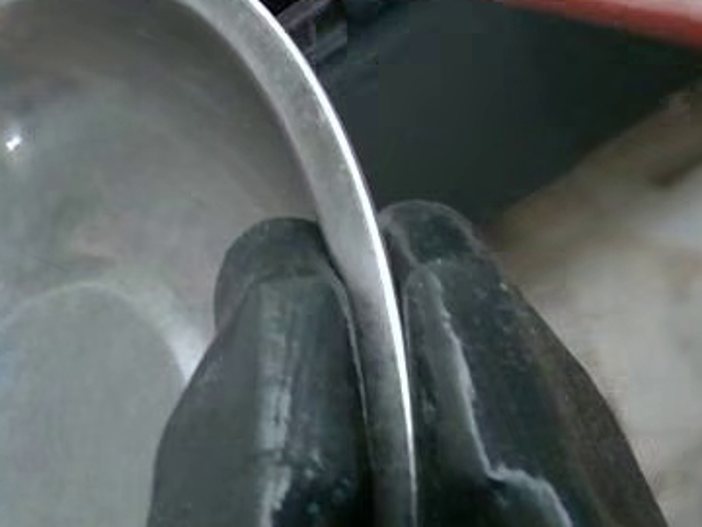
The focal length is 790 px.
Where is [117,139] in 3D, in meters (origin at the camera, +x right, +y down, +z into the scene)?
(-0.045, -0.024, 0.149)

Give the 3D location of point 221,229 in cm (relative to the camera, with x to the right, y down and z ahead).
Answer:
(-2.1, -0.6, 12.8)

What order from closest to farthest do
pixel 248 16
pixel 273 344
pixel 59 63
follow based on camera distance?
pixel 273 344 → pixel 248 16 → pixel 59 63

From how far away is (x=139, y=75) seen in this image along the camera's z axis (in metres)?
0.139

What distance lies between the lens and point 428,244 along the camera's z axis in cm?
7.8

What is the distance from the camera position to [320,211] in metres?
0.081

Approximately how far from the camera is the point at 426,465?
6.3 centimetres

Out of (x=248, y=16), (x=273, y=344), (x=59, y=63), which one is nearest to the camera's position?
(x=273, y=344)

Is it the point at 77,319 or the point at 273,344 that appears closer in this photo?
the point at 273,344

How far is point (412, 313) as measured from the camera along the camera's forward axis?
7.1 cm

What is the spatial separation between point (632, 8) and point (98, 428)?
1.221ft

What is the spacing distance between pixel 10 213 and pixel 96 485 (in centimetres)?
6.9

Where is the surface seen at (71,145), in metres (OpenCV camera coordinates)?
(-0.057, -0.024, 0.158)

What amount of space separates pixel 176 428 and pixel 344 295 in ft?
0.062

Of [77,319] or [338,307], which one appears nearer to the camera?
[338,307]

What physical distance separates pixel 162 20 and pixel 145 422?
6.5 centimetres

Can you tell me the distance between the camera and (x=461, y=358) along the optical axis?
0.064m

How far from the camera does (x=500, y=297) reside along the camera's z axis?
0.071 meters

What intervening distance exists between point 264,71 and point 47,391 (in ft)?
0.303

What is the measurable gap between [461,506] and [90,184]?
0.119 m

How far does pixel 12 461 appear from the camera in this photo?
0.155m

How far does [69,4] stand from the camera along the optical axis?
0.137 m

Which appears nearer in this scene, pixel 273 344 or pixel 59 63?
pixel 273 344
